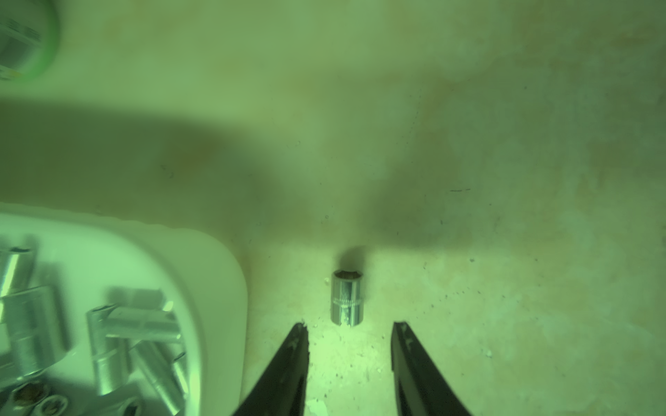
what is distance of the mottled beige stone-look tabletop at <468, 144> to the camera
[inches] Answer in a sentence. The depth is 5.6 in.
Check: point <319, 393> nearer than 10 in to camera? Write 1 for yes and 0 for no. 1
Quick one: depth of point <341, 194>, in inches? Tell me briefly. Approximately 5.8 in.
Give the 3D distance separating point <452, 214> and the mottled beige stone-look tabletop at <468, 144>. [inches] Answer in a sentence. The distance is about 1.6 in.
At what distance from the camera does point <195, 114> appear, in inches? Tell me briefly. 5.9 in from the camera.
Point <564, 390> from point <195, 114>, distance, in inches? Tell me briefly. ~11.2 in
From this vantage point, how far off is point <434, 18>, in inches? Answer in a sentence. The camera is 5.6 in from point <434, 18>.
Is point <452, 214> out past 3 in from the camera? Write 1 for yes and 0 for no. 1
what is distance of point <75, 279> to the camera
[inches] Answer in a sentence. The depth is 6.1 in.
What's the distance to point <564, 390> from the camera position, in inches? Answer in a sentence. I'd estimate 5.7 in.
